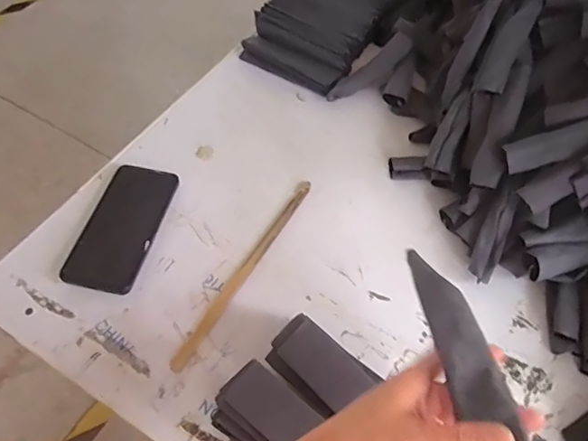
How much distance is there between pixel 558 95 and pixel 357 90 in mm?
274

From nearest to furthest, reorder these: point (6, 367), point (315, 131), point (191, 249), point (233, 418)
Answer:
point (233, 418) → point (191, 249) → point (315, 131) → point (6, 367)

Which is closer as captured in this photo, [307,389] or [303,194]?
[307,389]

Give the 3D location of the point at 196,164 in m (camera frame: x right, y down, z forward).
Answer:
(-0.125, -0.073, 0.671)

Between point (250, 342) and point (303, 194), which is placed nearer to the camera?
point (250, 342)

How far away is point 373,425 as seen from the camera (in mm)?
315

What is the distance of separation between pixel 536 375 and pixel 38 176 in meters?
1.930

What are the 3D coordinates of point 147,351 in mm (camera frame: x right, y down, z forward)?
(-151, 136, 542)

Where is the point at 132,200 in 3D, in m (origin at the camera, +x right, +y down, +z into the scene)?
(-0.194, -0.024, 0.630)

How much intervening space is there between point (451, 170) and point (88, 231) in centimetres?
43.2

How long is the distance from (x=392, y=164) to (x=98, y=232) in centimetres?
36.8

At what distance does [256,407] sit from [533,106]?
44.9 centimetres

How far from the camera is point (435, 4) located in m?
0.746

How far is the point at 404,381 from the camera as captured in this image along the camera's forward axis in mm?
333

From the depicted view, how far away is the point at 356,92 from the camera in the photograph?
731 mm

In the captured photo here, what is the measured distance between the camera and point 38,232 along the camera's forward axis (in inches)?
24.31

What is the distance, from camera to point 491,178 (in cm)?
57.1

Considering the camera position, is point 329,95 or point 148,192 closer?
point 148,192

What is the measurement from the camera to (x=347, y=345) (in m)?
0.542

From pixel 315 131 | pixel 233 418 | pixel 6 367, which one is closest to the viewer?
pixel 233 418

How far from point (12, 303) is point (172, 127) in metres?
0.284

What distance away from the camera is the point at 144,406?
0.508 m

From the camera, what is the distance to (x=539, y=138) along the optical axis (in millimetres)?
534
